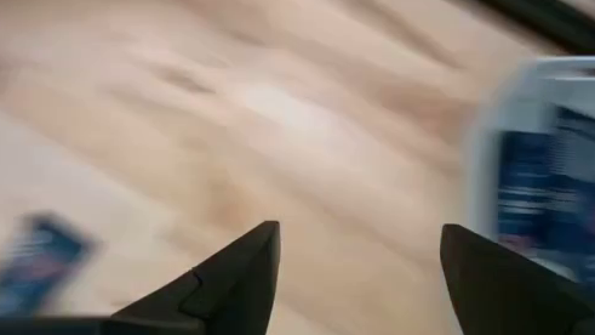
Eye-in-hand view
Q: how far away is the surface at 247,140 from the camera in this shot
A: 11.0 inches
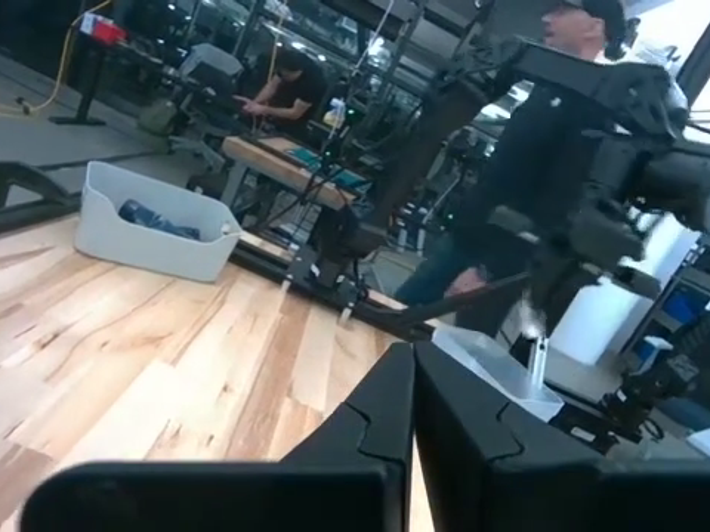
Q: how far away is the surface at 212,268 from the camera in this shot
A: 26.1 inches
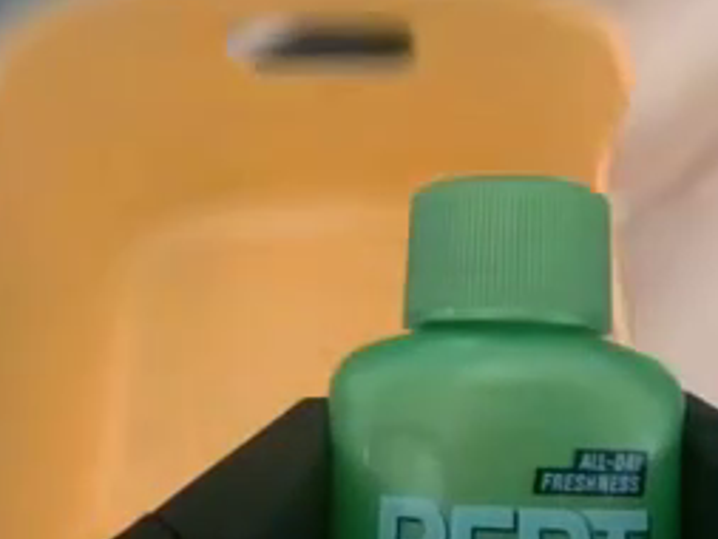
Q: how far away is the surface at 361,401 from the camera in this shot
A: 3.6 inches
